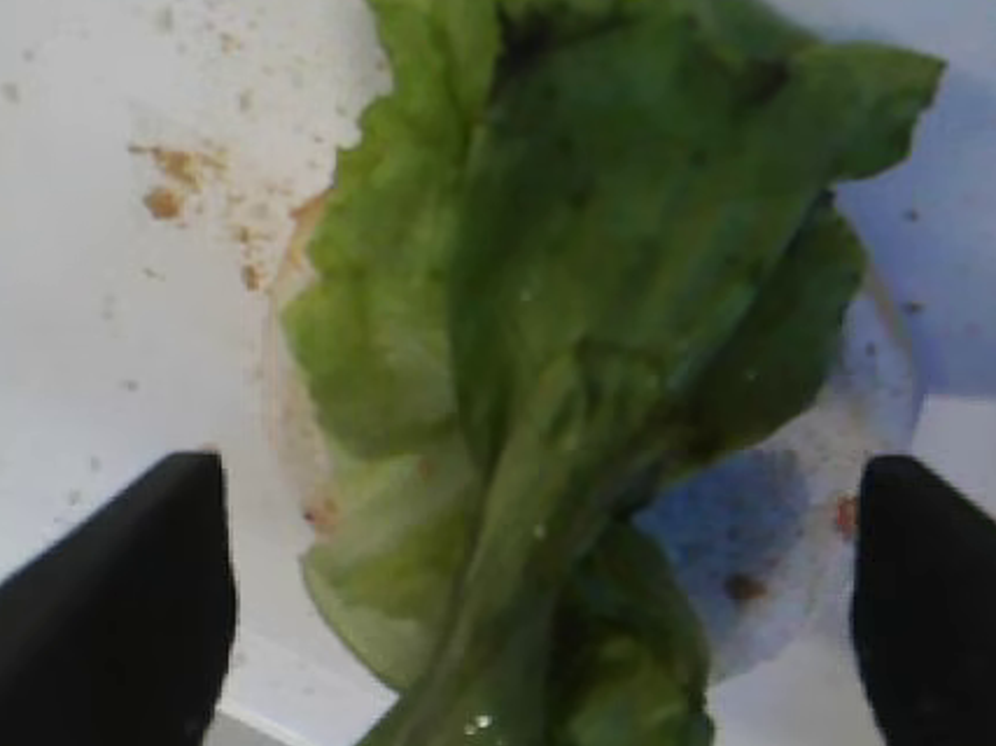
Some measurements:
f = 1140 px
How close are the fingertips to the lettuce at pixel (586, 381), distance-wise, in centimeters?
2.2 cm.
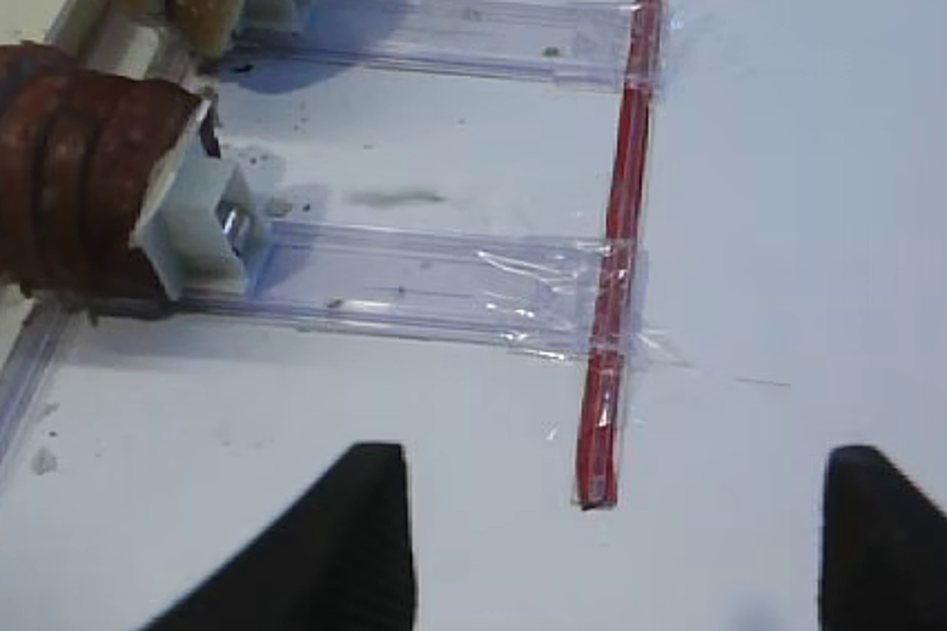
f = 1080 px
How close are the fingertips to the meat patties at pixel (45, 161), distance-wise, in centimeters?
22.9 cm.
